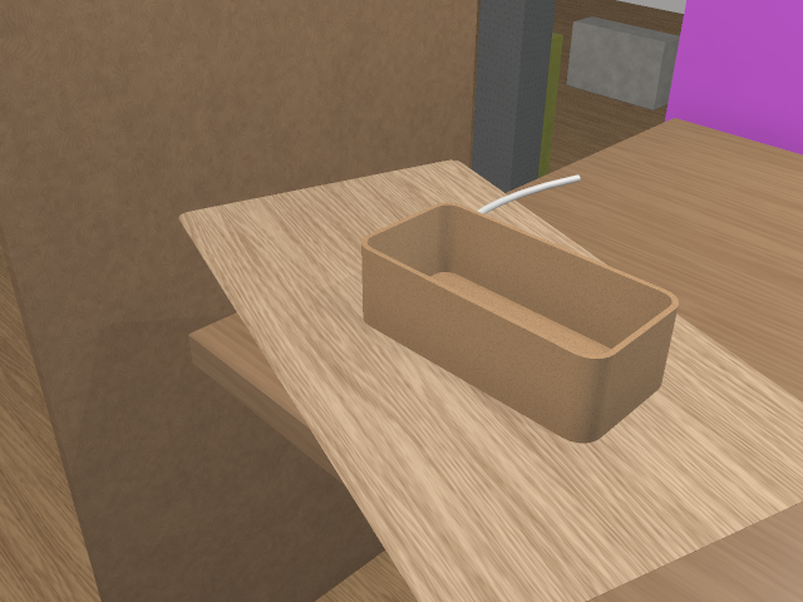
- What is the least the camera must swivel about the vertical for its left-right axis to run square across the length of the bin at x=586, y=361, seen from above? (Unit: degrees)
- Approximately 45°
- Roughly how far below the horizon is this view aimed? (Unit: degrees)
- Approximately 32°
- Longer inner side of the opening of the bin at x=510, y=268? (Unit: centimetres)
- Approximately 20 centimetres
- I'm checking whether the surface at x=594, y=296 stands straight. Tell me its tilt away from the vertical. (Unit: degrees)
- Approximately 0°
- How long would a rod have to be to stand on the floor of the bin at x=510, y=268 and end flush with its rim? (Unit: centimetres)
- Approximately 6 centimetres
